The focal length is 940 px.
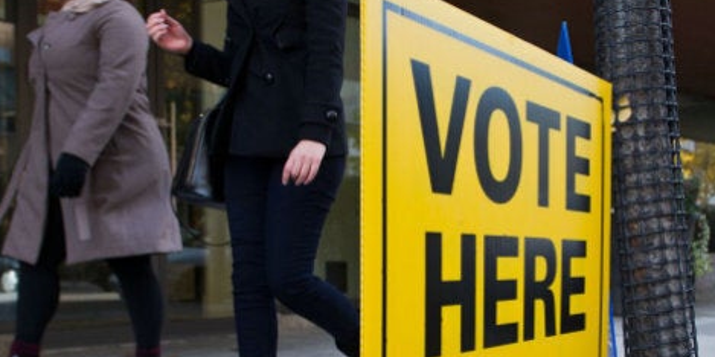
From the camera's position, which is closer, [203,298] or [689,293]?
[689,293]

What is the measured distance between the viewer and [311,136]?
8.19 feet

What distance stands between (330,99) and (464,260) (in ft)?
2.39

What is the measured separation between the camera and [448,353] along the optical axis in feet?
6.37

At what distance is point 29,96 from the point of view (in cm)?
599

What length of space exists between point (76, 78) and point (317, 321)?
1600mm

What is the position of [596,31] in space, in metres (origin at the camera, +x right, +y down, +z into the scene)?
(0.67, -0.41, 2.68)

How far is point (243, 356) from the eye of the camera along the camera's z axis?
8.98 feet

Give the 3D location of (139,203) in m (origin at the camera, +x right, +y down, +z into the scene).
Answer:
(-0.87, 0.10, 3.72)

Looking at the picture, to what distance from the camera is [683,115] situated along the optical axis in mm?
14461

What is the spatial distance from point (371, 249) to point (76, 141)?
6.62ft

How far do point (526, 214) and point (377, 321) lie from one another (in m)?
0.74

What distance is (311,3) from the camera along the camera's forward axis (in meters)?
2.63

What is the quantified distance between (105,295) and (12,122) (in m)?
1.36

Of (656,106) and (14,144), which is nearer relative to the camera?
(656,106)

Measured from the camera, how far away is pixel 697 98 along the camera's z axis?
14.7 m

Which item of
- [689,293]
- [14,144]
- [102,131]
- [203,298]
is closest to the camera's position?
[689,293]

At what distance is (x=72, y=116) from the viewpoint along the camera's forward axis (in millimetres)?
3644

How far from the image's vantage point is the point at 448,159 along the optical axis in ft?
6.47

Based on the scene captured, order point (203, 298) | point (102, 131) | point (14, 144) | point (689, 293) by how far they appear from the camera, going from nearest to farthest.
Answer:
point (689, 293) → point (102, 131) → point (14, 144) → point (203, 298)

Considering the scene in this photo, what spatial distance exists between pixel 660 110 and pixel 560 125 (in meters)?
0.29

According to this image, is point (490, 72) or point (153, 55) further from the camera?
point (153, 55)

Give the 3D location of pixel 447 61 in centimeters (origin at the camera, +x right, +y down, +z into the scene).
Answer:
(19, -25, 199)
